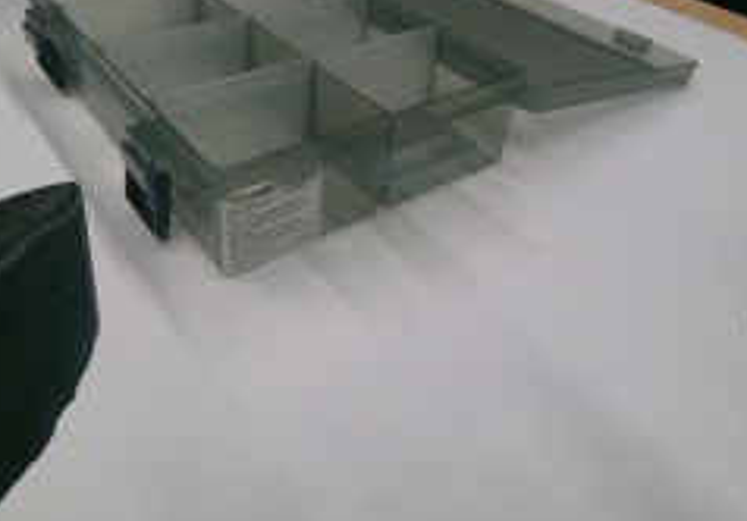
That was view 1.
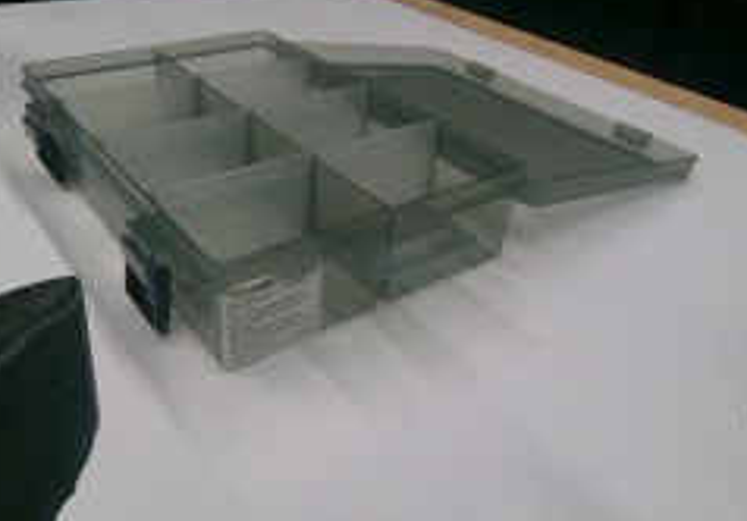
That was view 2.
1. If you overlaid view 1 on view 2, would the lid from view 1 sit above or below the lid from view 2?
Above.
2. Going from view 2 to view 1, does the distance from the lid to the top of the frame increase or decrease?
Decrease.
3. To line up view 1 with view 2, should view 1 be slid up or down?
Down.
